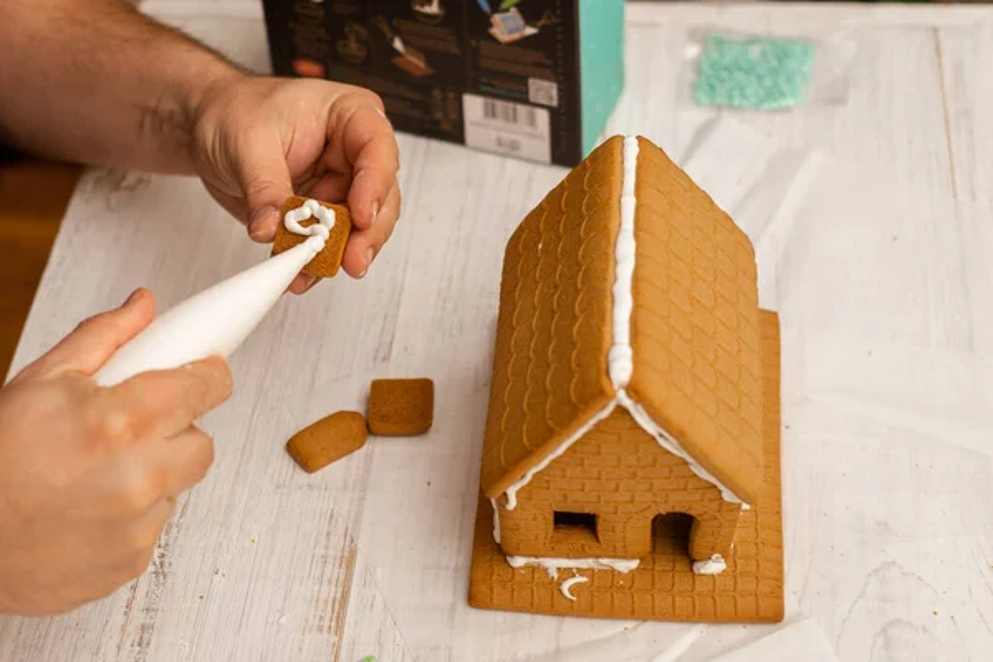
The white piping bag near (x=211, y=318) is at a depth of 697 mm.
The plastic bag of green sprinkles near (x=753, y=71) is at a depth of 989 mm.
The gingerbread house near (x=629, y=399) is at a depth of 675 mm.
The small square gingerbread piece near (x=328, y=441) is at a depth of 825 mm.
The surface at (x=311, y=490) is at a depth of 818 mm.
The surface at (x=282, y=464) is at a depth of 829 mm.
